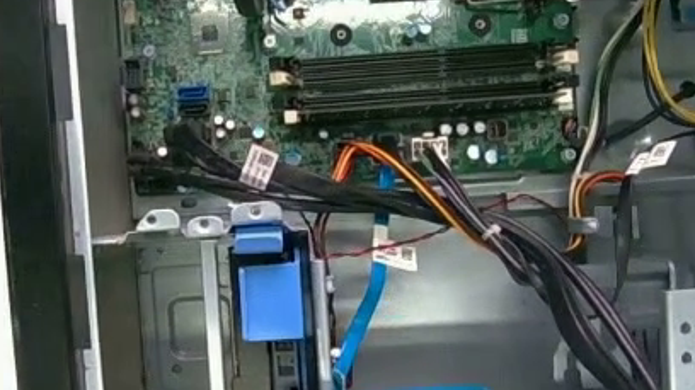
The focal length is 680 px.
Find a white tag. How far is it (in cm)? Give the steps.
Position in the image: (263, 160)
Endpoints: (251, 186), (266, 148)
Apparent span = √((266 − 251)² + (186 − 148)²) = 41 px
Real span ≈ 1.9 cm
Distance = focal length × real span ÷ apparent span = 680 × 1.9 ÷ 41 = 31.5 cm
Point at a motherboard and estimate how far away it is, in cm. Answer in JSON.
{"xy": [300, 19], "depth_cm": 36.7}
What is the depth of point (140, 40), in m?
0.371
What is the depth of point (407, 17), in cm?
36.5
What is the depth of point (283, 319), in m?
0.234
